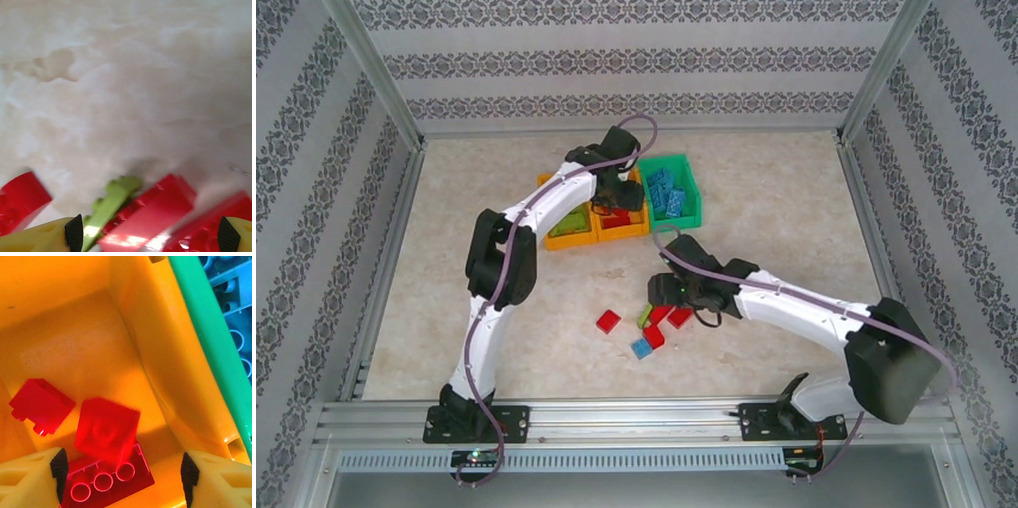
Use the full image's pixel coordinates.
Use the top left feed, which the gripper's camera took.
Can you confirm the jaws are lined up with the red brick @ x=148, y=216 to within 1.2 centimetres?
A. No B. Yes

A

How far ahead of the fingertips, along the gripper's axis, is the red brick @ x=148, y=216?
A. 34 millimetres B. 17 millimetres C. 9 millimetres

A

